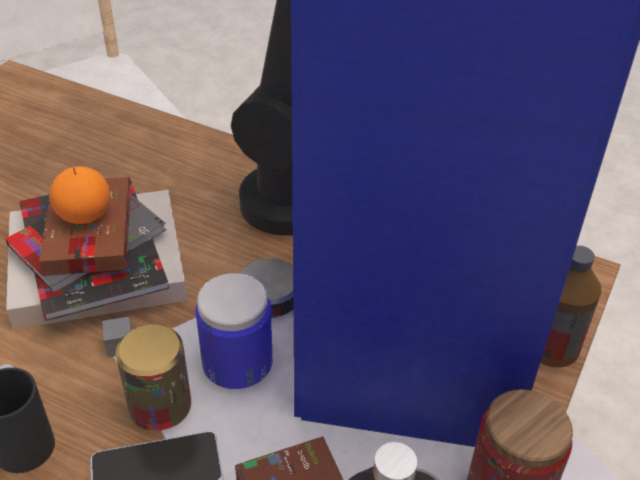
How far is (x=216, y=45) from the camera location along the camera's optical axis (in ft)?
9.56

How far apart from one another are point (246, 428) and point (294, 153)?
393 millimetres

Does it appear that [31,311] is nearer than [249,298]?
No

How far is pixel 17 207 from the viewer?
126.3cm

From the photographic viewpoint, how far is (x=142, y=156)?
4.460 feet

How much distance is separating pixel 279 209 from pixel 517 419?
0.52m

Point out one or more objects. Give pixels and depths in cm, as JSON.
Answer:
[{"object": "block", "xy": [115, 333], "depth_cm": 104.1}]

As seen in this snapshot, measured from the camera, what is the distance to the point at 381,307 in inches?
32.94

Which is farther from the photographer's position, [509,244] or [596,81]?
[509,244]

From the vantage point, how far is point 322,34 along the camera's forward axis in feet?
2.11

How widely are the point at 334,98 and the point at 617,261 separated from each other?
166.5 centimetres

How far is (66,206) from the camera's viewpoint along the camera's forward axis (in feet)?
3.47

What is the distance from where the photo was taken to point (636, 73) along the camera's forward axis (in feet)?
9.27

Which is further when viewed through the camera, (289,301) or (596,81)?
(289,301)

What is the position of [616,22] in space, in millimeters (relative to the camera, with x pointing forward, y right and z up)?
(597, 210, 154)

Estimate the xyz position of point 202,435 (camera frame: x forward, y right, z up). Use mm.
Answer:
(964, -135, -224)

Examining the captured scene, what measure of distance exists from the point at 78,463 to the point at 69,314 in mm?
197

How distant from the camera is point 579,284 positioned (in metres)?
0.97
